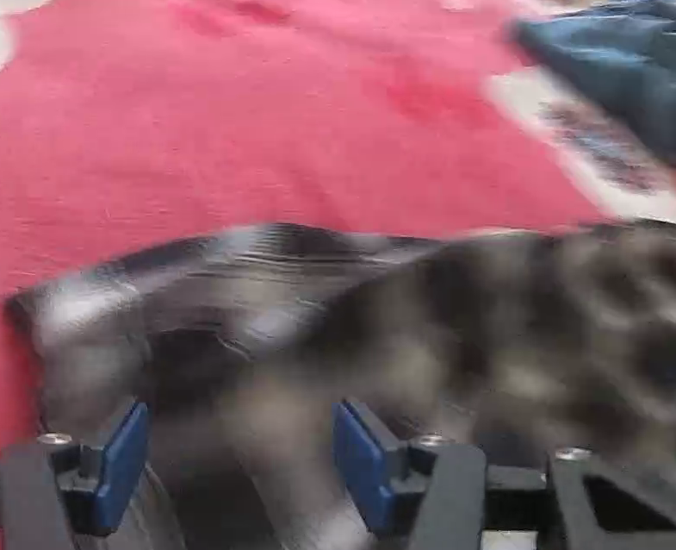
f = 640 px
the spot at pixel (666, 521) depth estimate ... 7.6 cm
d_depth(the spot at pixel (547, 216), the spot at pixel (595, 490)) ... 27.4 cm
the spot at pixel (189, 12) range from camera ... 35.8 cm
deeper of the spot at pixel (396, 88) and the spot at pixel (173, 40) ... The spot at pixel (396, 88)
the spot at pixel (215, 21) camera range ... 36.1 cm
